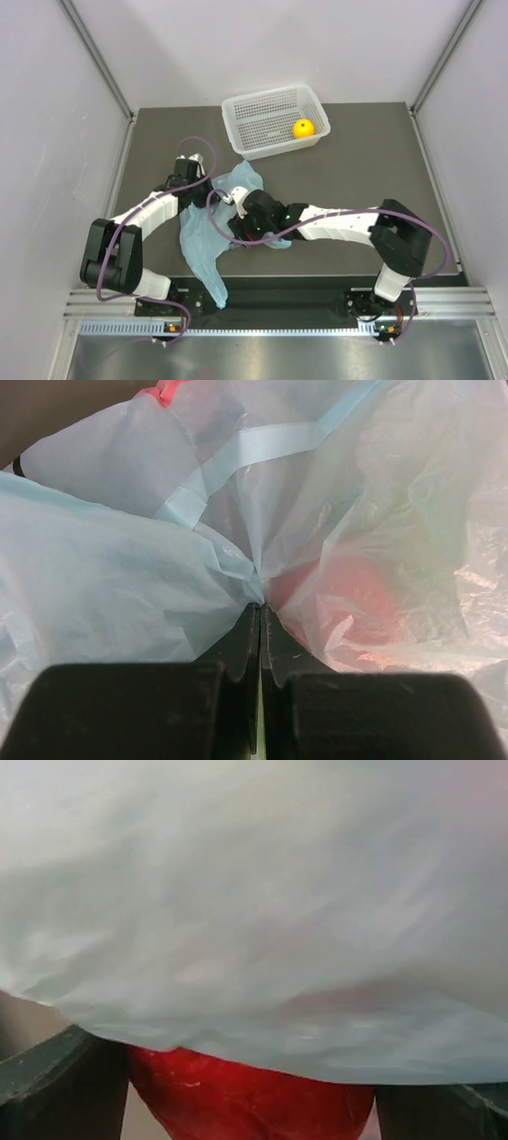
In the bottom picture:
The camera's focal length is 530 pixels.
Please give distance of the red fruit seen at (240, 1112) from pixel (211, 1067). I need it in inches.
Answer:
0.4
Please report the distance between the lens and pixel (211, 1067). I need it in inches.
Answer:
4.6
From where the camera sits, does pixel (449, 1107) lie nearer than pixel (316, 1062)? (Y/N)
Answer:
Y
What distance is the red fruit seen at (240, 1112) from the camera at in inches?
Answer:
4.5
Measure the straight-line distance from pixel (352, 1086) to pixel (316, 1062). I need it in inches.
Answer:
0.5
